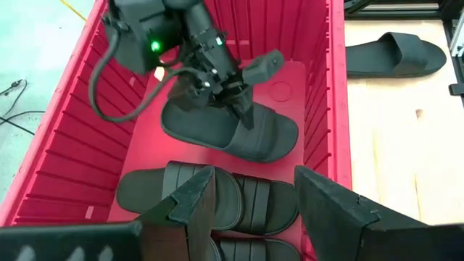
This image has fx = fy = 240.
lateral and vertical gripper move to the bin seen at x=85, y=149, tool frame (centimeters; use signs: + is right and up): (-26.9, -11.1)
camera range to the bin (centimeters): 40.6
